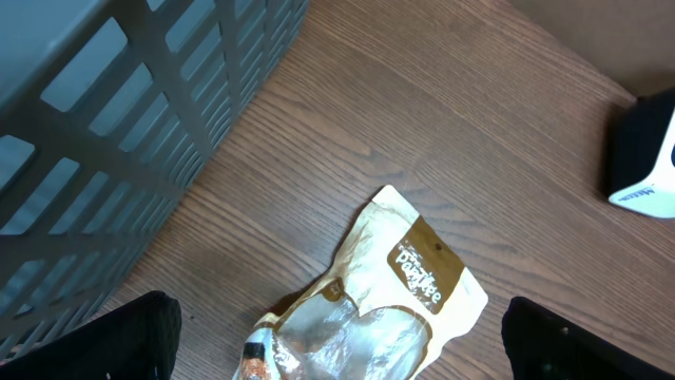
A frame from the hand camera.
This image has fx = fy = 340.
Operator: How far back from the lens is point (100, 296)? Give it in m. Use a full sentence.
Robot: From where the picture was taken, point (100, 296) is about 0.219m away.
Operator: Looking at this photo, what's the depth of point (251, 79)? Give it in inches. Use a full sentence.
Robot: From where the picture was taken, point (251, 79) is about 9.3in away.
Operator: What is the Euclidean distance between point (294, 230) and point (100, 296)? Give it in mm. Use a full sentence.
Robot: The direct distance between point (294, 230) and point (100, 296) works out to 154mm.
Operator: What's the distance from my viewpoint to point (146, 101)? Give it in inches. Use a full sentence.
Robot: Point (146, 101) is at a depth of 4.8in.
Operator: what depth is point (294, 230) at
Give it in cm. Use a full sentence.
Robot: Point (294, 230) lies at roughly 31.9cm from the camera.
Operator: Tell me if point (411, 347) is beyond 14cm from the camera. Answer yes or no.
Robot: Yes
